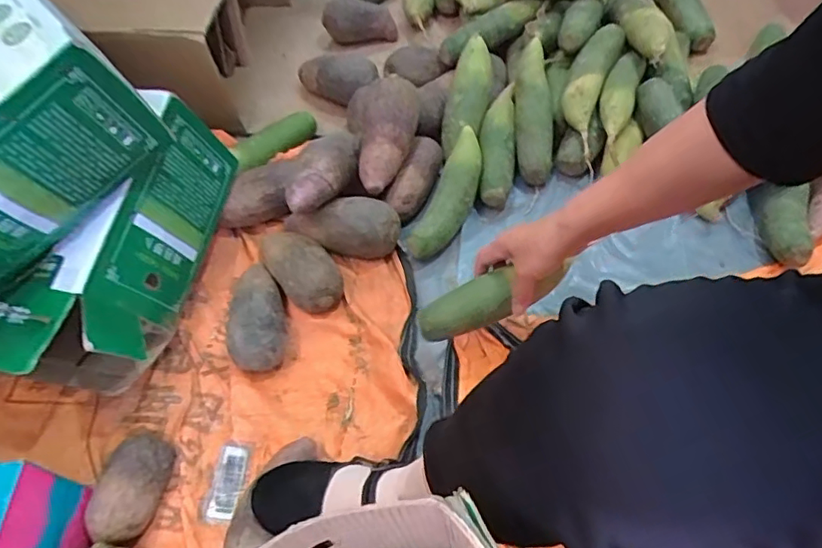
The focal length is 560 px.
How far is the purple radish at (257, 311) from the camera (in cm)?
70.7
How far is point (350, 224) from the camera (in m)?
0.723
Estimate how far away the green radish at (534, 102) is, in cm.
82.0
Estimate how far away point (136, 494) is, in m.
0.570
